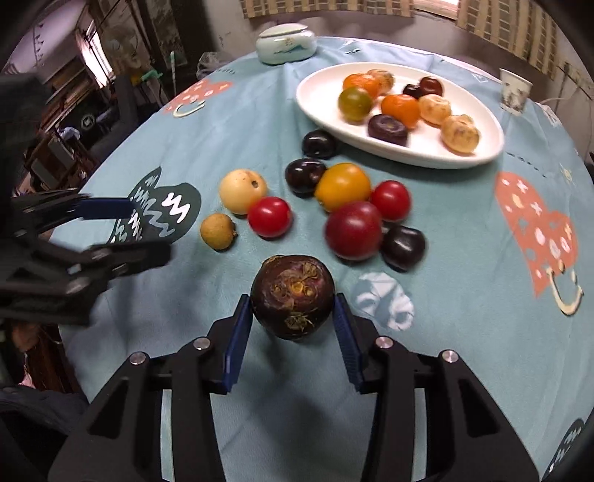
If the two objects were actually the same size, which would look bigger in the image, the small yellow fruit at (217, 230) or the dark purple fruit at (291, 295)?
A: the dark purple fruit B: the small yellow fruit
A

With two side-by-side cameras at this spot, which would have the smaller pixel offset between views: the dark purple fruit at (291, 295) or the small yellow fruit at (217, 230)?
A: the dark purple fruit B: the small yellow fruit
B

